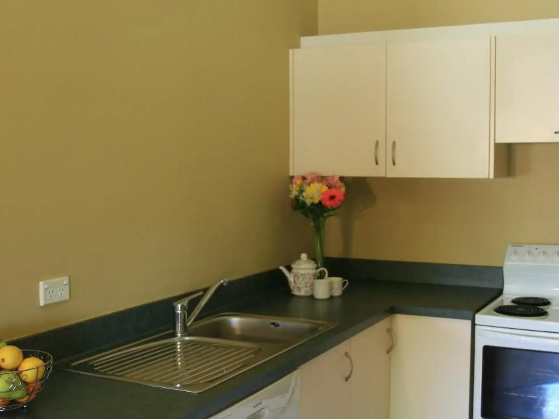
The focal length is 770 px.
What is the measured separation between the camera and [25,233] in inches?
82.9

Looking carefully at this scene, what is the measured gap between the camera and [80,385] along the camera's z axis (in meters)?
2.03

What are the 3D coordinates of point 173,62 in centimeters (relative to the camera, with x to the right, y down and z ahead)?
(-37, -52, 272)

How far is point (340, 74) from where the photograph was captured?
3.47 m

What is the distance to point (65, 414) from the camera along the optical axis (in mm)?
1797

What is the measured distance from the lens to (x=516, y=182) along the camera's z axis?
3499mm

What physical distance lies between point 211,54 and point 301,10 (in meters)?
0.89

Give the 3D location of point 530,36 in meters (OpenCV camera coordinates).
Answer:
(1.00, -0.69, 3.09)

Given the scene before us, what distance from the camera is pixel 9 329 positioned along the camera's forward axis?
207 cm

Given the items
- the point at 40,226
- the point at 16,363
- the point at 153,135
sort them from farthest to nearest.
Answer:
the point at 153,135 > the point at 40,226 > the point at 16,363

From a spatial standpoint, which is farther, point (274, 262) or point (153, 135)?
point (274, 262)

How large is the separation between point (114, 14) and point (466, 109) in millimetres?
1531

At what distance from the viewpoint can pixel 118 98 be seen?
2440mm

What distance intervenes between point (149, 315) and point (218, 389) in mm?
692

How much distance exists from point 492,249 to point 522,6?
110 centimetres

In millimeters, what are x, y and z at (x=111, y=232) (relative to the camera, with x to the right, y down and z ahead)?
(-528, 72, 2427)

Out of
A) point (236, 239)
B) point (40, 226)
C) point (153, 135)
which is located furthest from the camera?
point (236, 239)

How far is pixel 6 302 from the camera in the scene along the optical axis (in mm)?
2054

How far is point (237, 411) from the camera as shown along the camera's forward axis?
2.01m

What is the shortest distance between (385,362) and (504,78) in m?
1.25

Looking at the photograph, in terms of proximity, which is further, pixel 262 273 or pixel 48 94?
pixel 262 273

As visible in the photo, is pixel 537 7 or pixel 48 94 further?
pixel 537 7

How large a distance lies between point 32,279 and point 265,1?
1747 mm
